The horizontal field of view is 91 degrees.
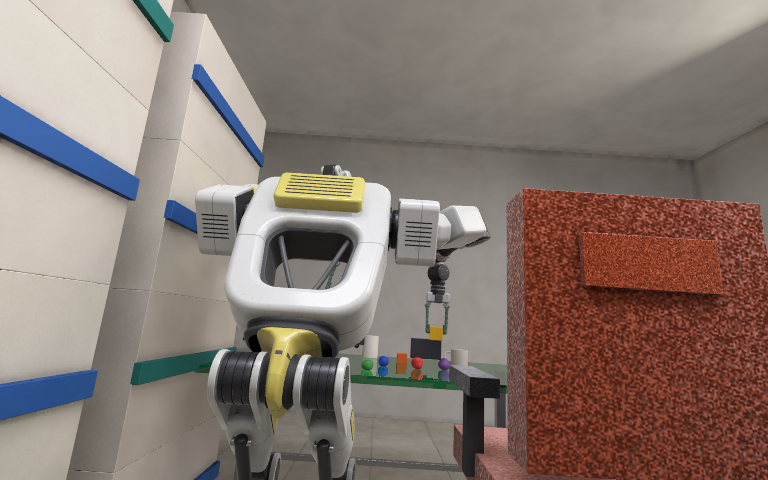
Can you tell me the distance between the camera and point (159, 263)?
1.14 m

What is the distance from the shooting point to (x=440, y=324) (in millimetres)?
3935

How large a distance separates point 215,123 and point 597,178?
422.4 centimetres

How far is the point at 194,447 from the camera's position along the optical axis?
144.0 cm

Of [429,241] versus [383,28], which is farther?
[383,28]

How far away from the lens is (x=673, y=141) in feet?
13.13

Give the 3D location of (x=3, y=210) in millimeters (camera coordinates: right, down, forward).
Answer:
(-669, -52, 663)

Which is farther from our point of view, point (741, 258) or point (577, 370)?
point (741, 258)

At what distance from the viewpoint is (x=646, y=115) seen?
357.4 centimetres

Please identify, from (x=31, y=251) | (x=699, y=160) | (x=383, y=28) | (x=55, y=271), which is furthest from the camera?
(x=699, y=160)

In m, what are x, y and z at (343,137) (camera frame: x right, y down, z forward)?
(-0.471, -1.192, 4.383)

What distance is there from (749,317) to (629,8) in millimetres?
2452

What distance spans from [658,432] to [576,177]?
4.06 metres

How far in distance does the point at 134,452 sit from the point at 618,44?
356.3 cm

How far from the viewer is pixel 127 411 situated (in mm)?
1033

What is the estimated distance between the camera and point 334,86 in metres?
3.45

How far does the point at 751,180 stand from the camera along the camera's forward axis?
143.93 inches

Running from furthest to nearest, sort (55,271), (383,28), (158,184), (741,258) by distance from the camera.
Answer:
(383,28) → (158,184) → (741,258) → (55,271)

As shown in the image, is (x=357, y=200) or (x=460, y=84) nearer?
(x=357, y=200)

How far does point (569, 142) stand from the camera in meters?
4.17

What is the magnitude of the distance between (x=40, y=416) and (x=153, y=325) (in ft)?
1.23

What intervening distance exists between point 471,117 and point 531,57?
3.072 ft

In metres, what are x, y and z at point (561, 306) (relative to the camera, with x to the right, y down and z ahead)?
(0.385, 0.144, 0.818)
